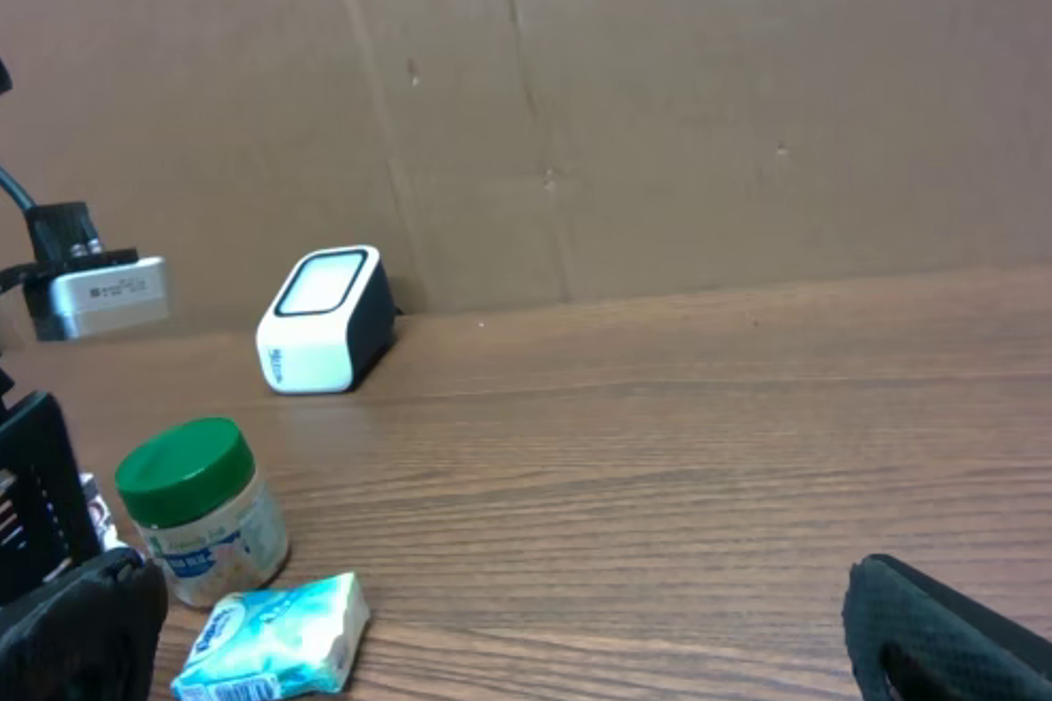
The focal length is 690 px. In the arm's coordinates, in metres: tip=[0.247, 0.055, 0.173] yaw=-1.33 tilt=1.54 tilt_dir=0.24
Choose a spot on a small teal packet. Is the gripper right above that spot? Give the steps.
Small teal packet: at (275, 646)
Where the gripper would land: below the picture
Offset right in the picture ≈ -0.142 m
Offset up in the picture ≈ 0.140 m
Picture right, in the arm's axes = (cos(yaw), sin(yaw)) = (cos(-1.33), sin(-1.33)) = (0.238, -0.971)
Picture up, in the arm's axes = (-sin(yaw), cos(yaw)) = (0.971, 0.238)
Move = offset right × picture right + offset up × picture up = -0.142 × (0.238, -0.971) + 0.140 × (0.971, 0.238) = (0.102, 0.171) m
New position = tip + move = (0.247, 0.055) + (0.102, 0.171) = (0.349, 0.226) m
Length of the move = √(0.102² + 0.171²) = 0.199 m
Lined up (within 0.02 m)? 0.199 ≥ 0.02, so no
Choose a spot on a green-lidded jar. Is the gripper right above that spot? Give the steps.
Green-lidded jar: at (205, 510)
Where the gripper would land: below the picture
Offset right in the picture ≈ -0.188 m
Offset up in the picture ≈ 0.204 m
Picture right, in the arm's axes = (cos(yaw), sin(yaw)) = (cos(-1.33), sin(-1.33)) = (0.238, -0.971)
Picture up, in the arm's axes = (-sin(yaw), cos(yaw)) = (0.971, 0.238)
Move = offset right × picture right + offset up × picture up = -0.188 × (0.238, -0.971) + 0.204 × (0.971, 0.238) = (0.153, 0.231) m
New position = tip + move = (0.247, 0.055) + (0.153, 0.231) = (0.400, 0.286) m
Length of the move = √(0.153² + 0.231²) = 0.277 m
Lined up (within 0.02 m)? 0.277 ≥ 0.02, so no
